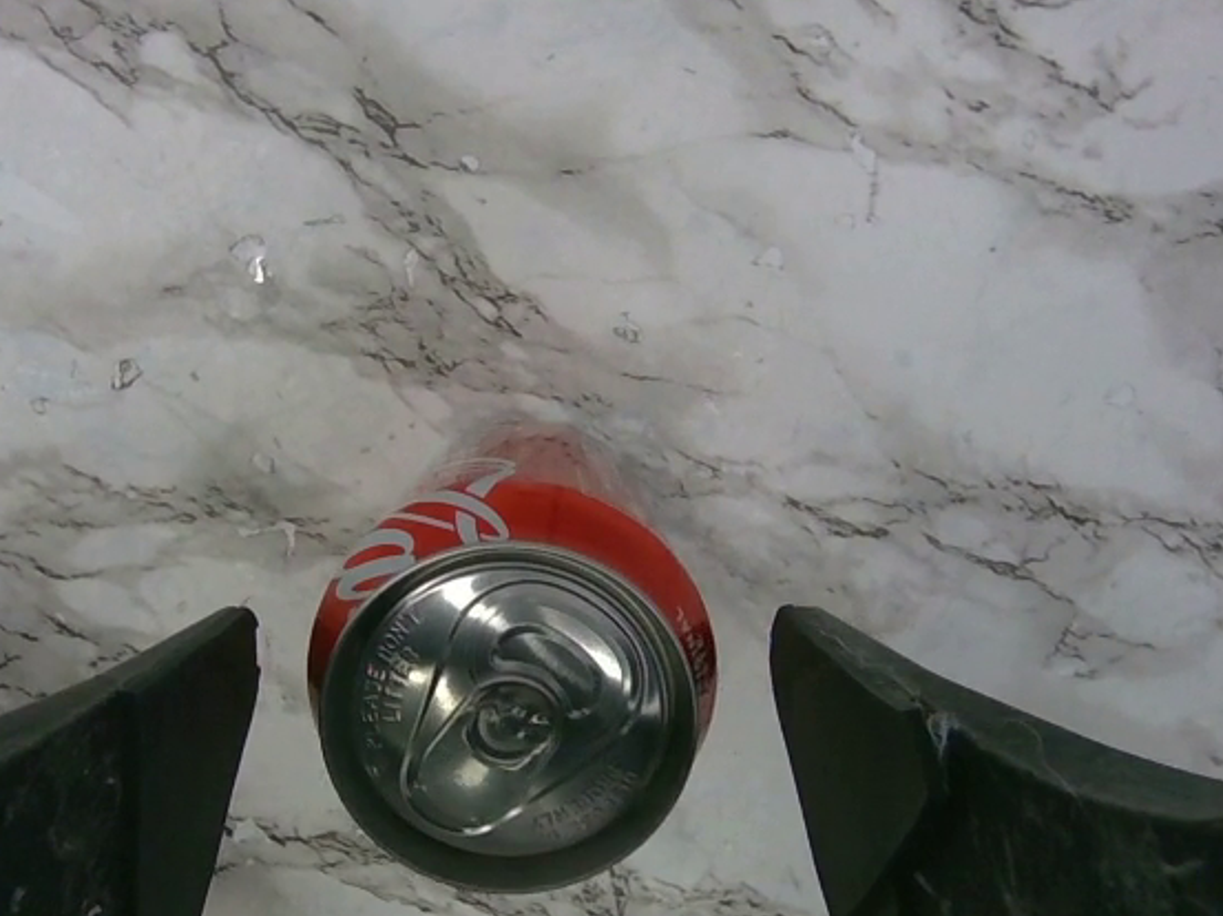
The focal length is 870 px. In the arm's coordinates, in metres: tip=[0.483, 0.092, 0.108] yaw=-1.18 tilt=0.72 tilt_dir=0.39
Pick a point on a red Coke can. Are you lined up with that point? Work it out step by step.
Red Coke can: at (514, 664)
Going straight down, the gripper lands at: (514, 622)
Error right in the picture ≈ 0.001 m
Error up in the picture ≈ 0.003 m
Picture right, in the arm's axes = (cos(yaw), sin(yaw)) = (cos(-1.18), sin(-1.18)) = (0.381, -0.925)
Picture up, in the arm's axes = (-sin(yaw), cos(yaw)) = (0.925, 0.381)
Move = error right × picture right + error up × picture up = 0.001 × (0.381, -0.925) + 0.003 × (0.925, 0.381) = (0.003, 0.000) m
Goal = tip + move = (0.483, 0.092) + (0.003, 0.000) = (0.486, 0.092) m
Distance to move = √(0.003² + 0.000²) = 0.003 m
Lined up (within 0.02 m)? 0.003 < 0.02, so yes
